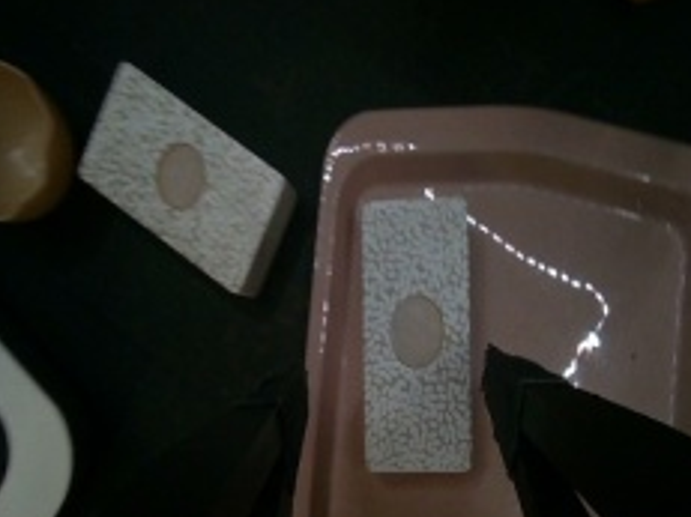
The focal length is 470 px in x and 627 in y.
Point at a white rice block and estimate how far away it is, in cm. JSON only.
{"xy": [414, 336], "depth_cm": 15.9}
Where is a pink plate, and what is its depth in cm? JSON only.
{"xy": [629, 330], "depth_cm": 17.1}
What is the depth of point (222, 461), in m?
0.089
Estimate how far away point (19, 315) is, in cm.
19.2
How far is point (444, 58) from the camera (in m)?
0.179
